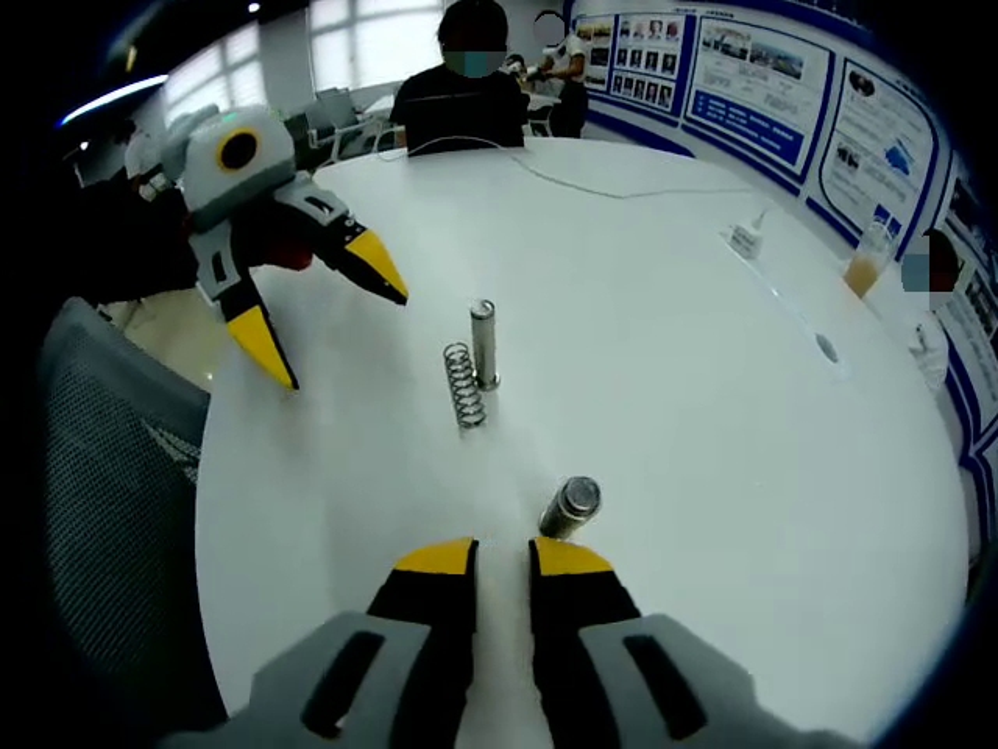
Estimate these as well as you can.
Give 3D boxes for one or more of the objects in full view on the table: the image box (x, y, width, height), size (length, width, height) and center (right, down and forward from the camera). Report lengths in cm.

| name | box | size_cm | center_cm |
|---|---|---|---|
| metal cylinder | [469, 300, 30, 90] | [1.3, 0.9, 5.9] | [-0.7, -1.2, 17.2] |

